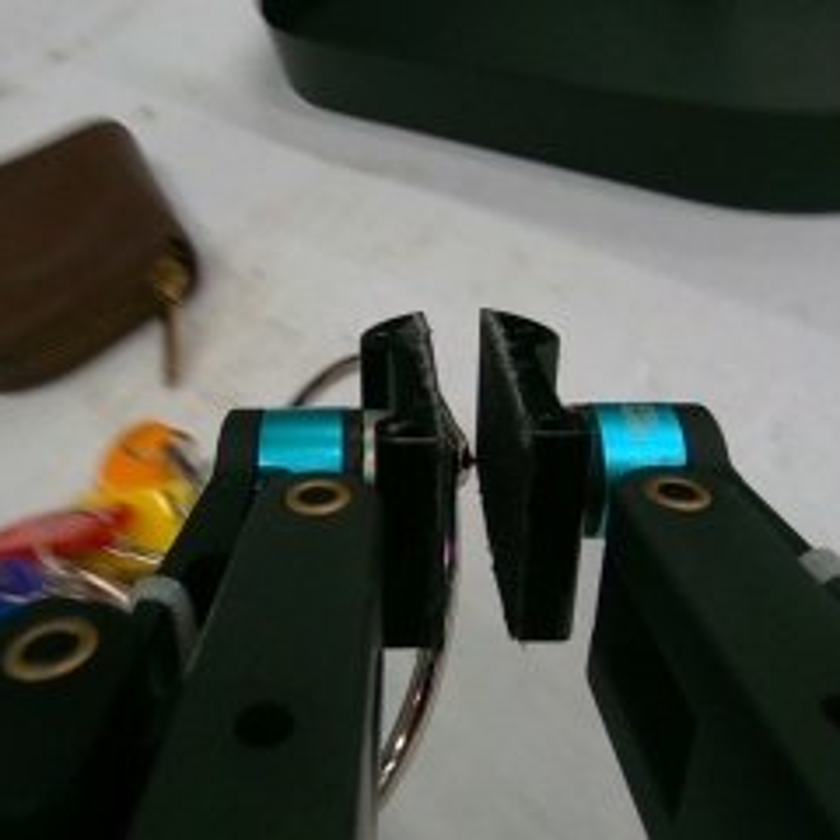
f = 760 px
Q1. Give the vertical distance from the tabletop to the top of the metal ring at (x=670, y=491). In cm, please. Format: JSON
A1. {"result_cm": 7.3}

